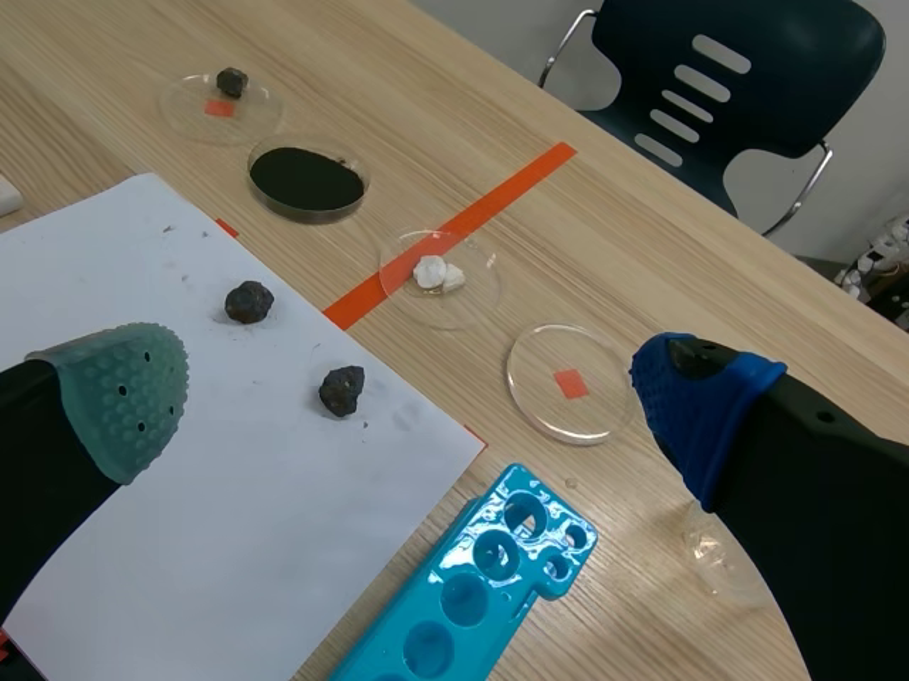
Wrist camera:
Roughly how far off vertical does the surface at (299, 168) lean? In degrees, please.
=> 87
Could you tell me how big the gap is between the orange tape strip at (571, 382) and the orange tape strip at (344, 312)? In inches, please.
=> 4.8
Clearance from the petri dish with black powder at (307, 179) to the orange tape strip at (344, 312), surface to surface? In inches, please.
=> 1.8
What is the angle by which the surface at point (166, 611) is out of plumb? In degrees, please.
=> 89
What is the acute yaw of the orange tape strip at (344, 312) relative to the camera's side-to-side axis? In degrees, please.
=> 52
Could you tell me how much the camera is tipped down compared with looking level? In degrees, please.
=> 53
